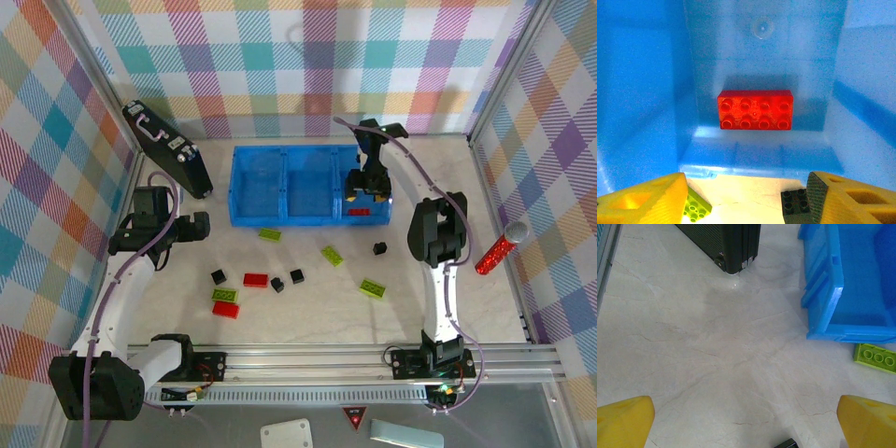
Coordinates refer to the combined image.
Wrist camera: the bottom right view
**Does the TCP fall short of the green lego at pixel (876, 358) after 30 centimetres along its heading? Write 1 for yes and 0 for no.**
0

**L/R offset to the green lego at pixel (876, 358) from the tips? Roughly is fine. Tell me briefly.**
Approximately 20 centimetres to the right.

